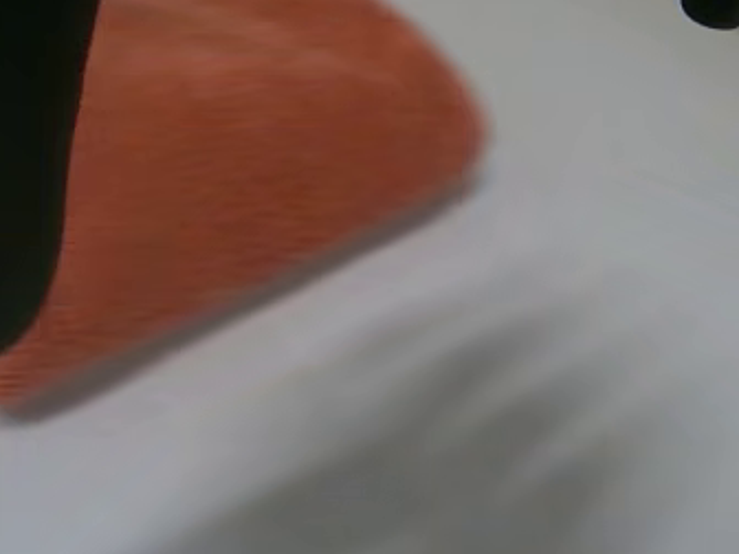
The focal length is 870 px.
the spot at (x=410, y=550) camera distance = 0.219 m
the spot at (x=647, y=524) camera distance = 0.246 m
the spot at (x=364, y=335) camera distance = 0.273 m
the spot at (x=359, y=363) camera distance = 0.263 m
the spot at (x=245, y=113) camera distance = 0.271 m
the spot at (x=421, y=464) camera distance = 0.241 m
estimated depth of the spot at (x=590, y=493) = 0.249 m
